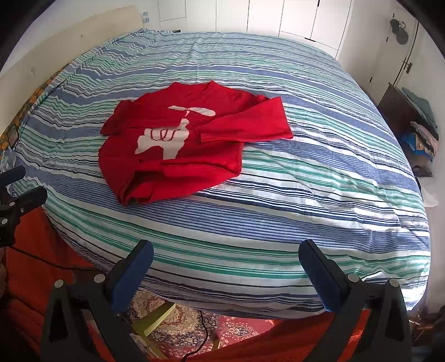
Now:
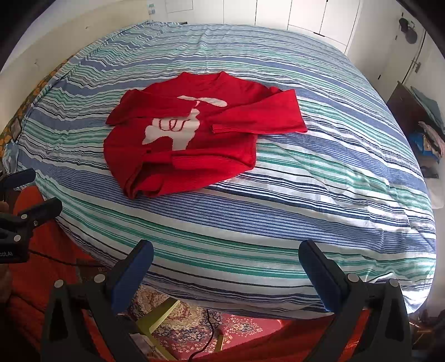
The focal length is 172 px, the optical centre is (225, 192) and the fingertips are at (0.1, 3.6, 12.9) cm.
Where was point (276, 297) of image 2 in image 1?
[262, 297]
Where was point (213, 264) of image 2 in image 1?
[200, 265]
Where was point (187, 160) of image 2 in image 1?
[177, 169]
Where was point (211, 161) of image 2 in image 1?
[199, 169]
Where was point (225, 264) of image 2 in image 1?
[211, 265]
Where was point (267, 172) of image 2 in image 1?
[252, 178]
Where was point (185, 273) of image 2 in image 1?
[175, 273]
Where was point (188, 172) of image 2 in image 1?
[177, 179]
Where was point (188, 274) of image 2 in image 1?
[177, 274]
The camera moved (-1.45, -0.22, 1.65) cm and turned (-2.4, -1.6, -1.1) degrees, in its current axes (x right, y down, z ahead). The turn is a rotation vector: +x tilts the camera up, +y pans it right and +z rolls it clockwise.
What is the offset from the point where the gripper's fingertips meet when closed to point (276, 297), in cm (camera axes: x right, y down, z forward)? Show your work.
In image 1: (262, 297)
Lens distortion: too large to triangulate
Depth ≈ 19.7 cm
Right of the camera ≈ 7.1 cm
Down from the camera ≈ 14.5 cm
From the fingertips = (right, down, depth) - fingertips = (7.1, 14.5, 19.7) - (0.1, 3.6, 12.9) = (7.0, 10.9, 6.8) cm
Between the fingers? no
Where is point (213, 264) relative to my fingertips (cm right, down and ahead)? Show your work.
In image 1: (200, 265)
Lens distortion: small
Without the rotation = (200, 265) rotated by (2.4, 1.6, 1.1) degrees = (204, 256)
Parallax in x = 204 - 213 = -9 px, too small to triangulate
Depth ≈ 22.2 cm
Right of the camera ≈ -1.7 cm
Down from the camera ≈ 9.9 cm
From the fingertips = (right, down, depth) - fingertips = (-1.7, 9.9, 22.2) - (0.1, 3.6, 12.9) = (-1.8, 6.3, 9.3) cm
Between the fingers? no
